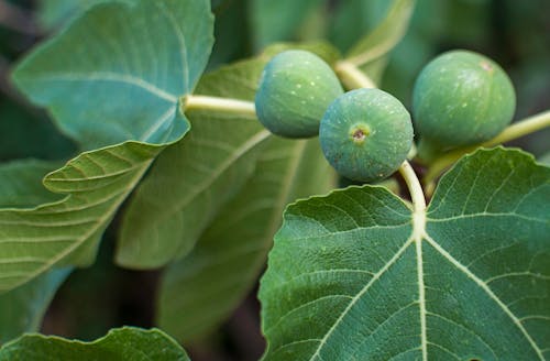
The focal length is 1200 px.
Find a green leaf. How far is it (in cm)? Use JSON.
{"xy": [198, 171], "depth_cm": 50.8}
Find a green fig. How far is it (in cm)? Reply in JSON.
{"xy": [461, 101], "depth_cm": 45.7}
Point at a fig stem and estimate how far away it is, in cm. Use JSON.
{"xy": [218, 105], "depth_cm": 47.6}
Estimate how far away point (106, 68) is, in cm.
52.4
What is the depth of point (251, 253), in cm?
60.6
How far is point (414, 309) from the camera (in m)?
0.418
